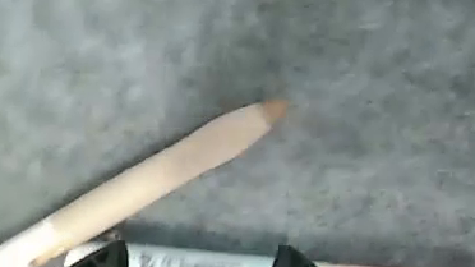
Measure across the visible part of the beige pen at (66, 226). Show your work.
Physical size ≈ 1.1 cm
Opposite edges: (57, 210), (77, 244)
Apparent size = √((77 - 57)² + (244 - 210)²) = 39 px
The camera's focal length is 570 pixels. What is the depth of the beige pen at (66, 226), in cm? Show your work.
Distance from the camera = focal length · physical size / apparent size = 570 · 1.1 / 39 = 16.1 cm
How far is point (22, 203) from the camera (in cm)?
16.3
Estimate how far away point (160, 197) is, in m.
0.156
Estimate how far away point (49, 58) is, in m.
0.153
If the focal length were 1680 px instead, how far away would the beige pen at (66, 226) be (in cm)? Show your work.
Distance from the camera = focal length · physical size / apparent size = 1680 · 1.1 / 39 = 47.4 cm
